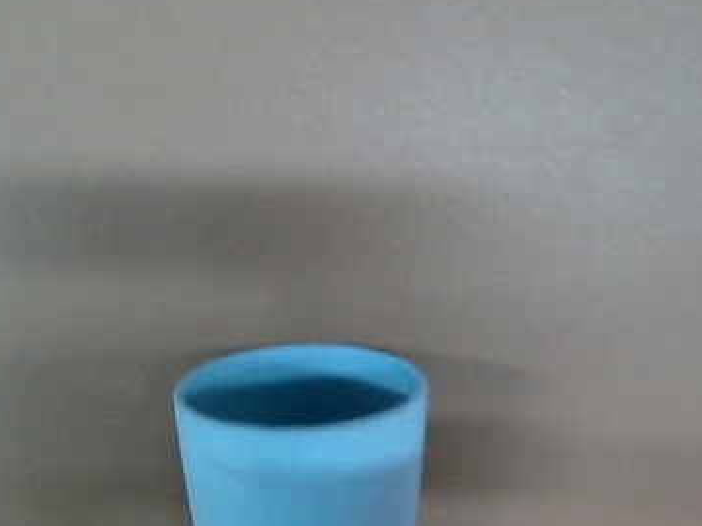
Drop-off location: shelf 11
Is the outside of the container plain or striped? Plain
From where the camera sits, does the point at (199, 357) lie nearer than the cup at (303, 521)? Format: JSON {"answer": false}
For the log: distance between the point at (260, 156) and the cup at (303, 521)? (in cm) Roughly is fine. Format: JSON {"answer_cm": 12}
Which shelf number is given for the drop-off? The drop-off is at shelf 11.
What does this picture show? A blue cup, cut off by the bottom edge of the picture, stands against a plain greyish-brown background with soft shadows.
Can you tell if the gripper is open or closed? No, the gripper isn't visible
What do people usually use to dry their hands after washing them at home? A towel
